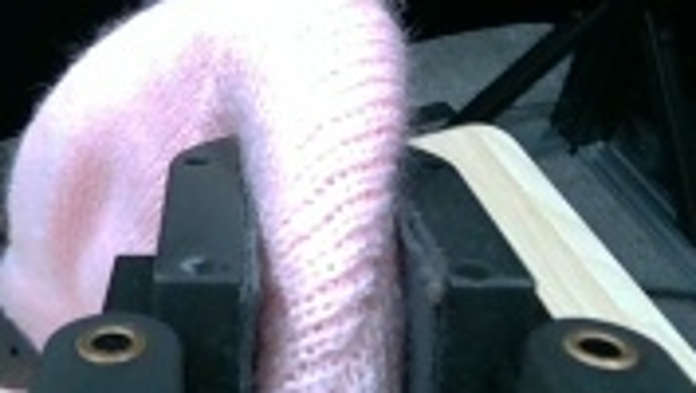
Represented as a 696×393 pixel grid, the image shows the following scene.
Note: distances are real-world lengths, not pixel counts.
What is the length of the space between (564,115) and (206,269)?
1675 mm

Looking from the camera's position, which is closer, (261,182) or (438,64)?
(261,182)

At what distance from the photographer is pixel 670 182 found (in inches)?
62.66

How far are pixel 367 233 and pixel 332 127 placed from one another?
0.012 m

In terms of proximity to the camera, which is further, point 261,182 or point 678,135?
point 678,135

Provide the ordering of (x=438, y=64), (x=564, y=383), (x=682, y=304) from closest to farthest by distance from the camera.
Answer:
(x=564, y=383), (x=682, y=304), (x=438, y=64)

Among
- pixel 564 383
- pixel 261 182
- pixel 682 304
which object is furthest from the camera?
pixel 682 304

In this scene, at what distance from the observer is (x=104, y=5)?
113.0 centimetres

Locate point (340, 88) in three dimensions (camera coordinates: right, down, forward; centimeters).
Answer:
(-0.1, -1.2, 9.2)

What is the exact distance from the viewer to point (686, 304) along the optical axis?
149.2 centimetres

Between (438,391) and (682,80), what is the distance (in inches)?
61.76

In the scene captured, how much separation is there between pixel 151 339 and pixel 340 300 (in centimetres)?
2.0

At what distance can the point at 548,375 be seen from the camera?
0.232ft

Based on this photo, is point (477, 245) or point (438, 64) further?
point (438, 64)

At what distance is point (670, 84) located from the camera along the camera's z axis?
1.514 metres

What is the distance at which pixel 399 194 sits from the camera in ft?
0.306

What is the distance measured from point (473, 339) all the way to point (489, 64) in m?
1.677

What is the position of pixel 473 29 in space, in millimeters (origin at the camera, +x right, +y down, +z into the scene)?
(213, -292, 1520)

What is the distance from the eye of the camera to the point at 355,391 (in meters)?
0.082

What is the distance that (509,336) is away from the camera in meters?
0.079

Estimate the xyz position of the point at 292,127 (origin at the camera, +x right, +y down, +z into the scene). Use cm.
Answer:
(-0.6, -0.7, 9.0)

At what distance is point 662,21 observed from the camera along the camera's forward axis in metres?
1.495
